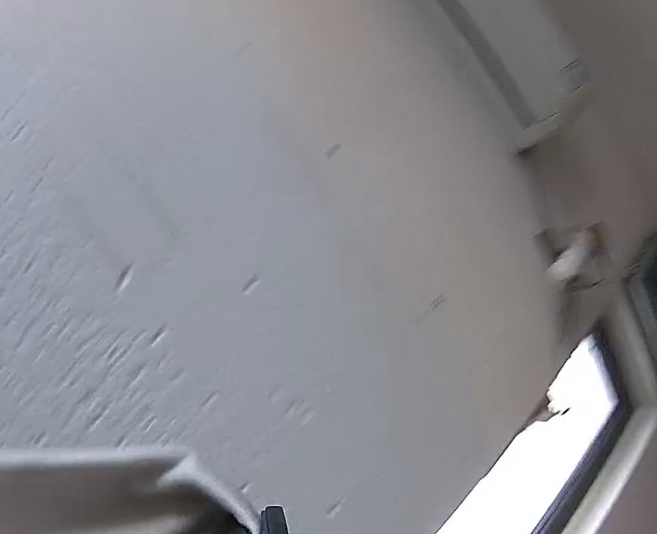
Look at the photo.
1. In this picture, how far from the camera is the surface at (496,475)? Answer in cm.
136.4 centimeters
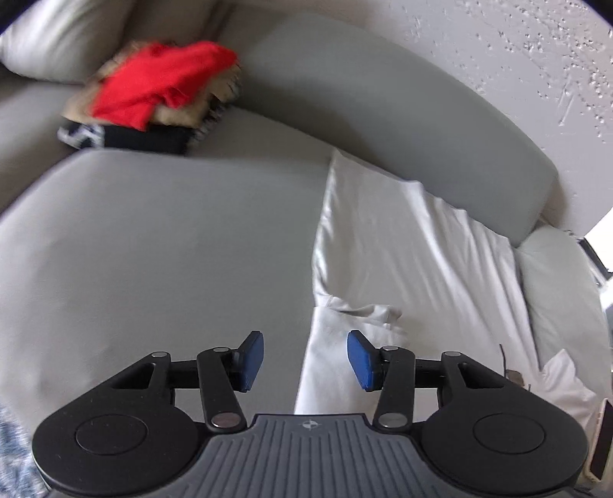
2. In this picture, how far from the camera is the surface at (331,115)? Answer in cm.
49.7 centimeters
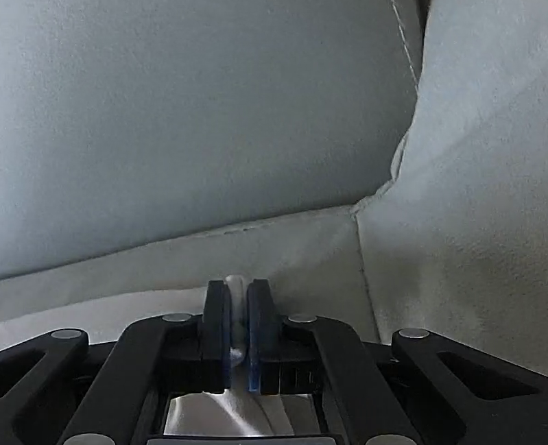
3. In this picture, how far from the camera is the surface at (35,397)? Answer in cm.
6.9 centimeters
